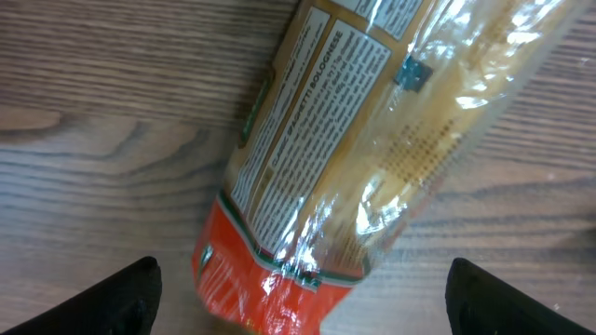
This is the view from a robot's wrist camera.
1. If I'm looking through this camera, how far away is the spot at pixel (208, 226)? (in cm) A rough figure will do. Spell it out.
Thirteen centimetres
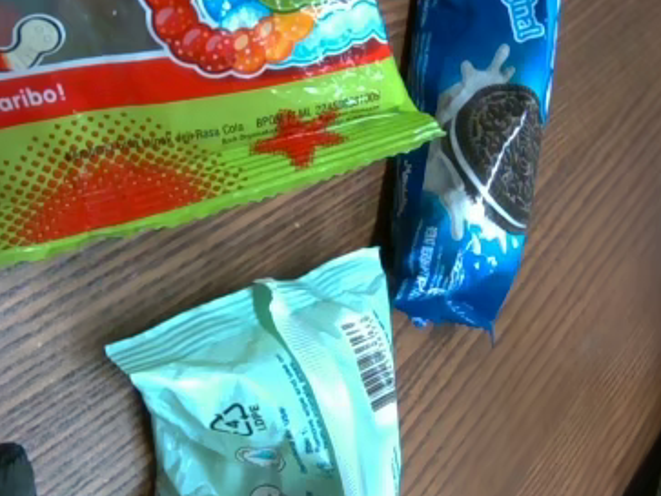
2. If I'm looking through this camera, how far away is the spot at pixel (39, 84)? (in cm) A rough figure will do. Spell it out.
Eleven centimetres
